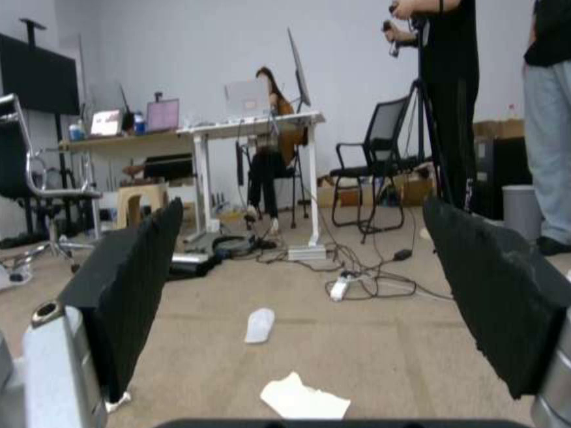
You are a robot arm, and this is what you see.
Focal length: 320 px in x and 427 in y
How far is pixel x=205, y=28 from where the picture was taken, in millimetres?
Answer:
Somewhere near 4678 mm.
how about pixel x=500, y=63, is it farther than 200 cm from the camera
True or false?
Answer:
true
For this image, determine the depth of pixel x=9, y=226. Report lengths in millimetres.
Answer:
Approximately 3501 mm.
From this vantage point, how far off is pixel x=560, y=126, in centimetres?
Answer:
170.9 cm from the camera.
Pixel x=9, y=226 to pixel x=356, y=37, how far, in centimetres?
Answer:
Around 452.7 cm, point to point.
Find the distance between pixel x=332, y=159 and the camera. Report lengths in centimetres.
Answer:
Approximately 450.5 cm.
